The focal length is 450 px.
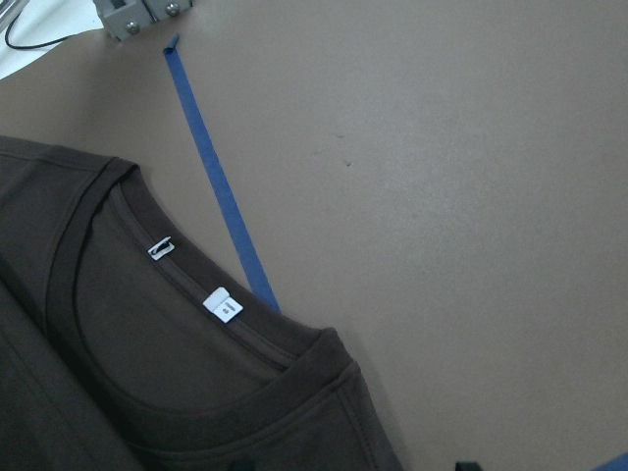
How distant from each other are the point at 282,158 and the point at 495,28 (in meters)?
0.160

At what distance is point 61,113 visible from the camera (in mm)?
332

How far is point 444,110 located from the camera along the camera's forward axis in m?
0.270

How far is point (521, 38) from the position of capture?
282mm

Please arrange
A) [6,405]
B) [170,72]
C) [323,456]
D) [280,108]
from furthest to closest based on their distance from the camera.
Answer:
[170,72] > [280,108] > [6,405] > [323,456]

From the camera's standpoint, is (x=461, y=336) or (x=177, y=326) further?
(x=177, y=326)

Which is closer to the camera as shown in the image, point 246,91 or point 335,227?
point 335,227

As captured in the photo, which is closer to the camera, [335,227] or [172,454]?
[172,454]

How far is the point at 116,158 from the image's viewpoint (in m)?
0.300

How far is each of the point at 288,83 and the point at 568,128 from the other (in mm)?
171

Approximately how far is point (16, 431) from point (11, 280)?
0.299ft

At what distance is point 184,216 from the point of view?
0.272 metres

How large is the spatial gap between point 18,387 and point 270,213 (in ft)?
0.542

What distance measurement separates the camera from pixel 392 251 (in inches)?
9.37

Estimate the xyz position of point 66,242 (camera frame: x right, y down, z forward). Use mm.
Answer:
(-154, 5, 280)

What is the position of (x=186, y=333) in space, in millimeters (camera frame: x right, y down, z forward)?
(-67, 52, 238)

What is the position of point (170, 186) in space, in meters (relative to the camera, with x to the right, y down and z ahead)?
(-0.091, -0.029, 0.284)

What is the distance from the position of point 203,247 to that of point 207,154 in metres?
0.066

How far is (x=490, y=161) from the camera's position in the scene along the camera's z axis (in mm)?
250

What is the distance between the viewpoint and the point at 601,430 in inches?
7.32

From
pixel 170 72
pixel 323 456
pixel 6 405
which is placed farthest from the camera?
pixel 170 72

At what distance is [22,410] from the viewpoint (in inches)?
9.33

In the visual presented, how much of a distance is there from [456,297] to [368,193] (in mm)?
75
